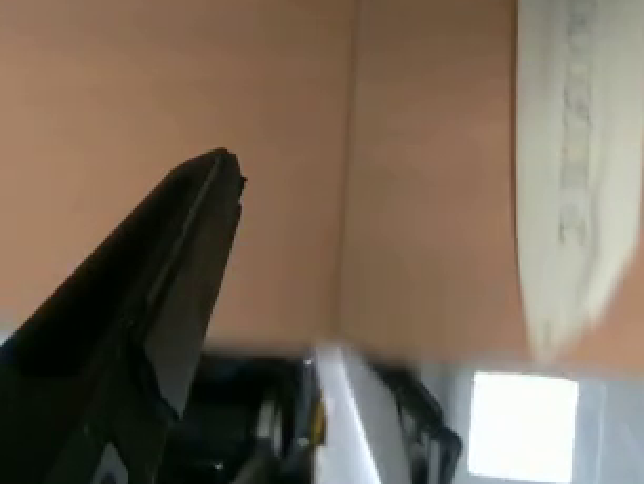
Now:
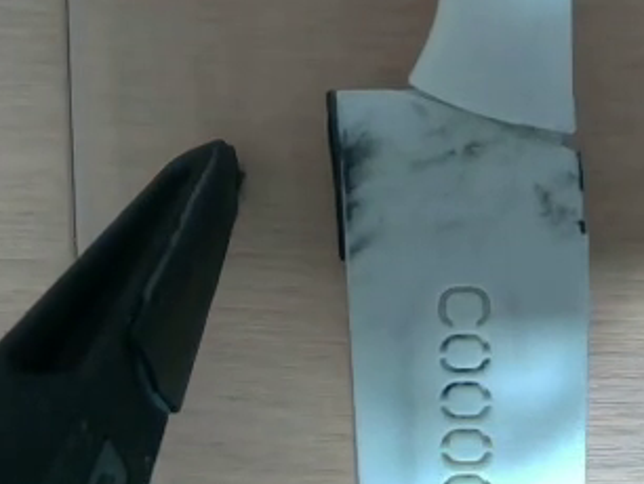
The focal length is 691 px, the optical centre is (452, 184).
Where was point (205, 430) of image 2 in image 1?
[424, 59]
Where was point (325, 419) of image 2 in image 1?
[493, 57]
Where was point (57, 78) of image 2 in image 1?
out of view
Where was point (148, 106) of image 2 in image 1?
out of view
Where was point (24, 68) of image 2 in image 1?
out of view
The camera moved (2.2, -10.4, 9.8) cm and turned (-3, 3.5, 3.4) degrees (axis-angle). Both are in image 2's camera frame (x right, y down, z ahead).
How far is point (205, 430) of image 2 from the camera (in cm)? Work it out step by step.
Match in image 1: (424, 59)
Lens distortion: small
Without the rotation = (424, 59) rotated by (3, -3.5, -3.4) degrees = (372, 24)
Disparity in y = 24 - 430 = -406 px
Pixels from centre = 24 - 184 = -160 px
Depth = (focal length × move down - pixels from centre × move ahead) / disparity = (691 × (-10.4) - (-160) × 9.8) / (-406) = (-7186.4 - (-1568)) / (-406) = -5618.4 / (-406) = 13.8 cm
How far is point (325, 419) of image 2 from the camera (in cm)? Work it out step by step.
Match in image 1: (493, 57)
Lens distortion: small
Without the rotation = (493, 57) rotated by (3, -3.5, -3.4) degrees = (442, 18)
Disparity in y = 18 - 419 = -401 px
Pixels from centre = 18 - 184 = -166 px
Depth = (focal length × move down - pixels from centre × move ahead) / disparity = (691 × (-10.4) - (-166) × 9.8) / (-401) = (-7186.4 - (-1626.8)) / (-401) = -5559.6 / (-401) = 13.9 cm
